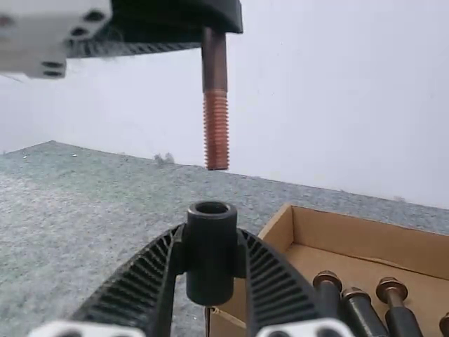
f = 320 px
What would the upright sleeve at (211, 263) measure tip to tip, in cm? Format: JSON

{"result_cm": 3.8}

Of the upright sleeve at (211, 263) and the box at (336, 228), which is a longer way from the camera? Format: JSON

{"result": "box"}

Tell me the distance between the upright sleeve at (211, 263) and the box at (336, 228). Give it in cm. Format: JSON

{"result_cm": 19.0}

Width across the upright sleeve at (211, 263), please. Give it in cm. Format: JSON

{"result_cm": 1.8}

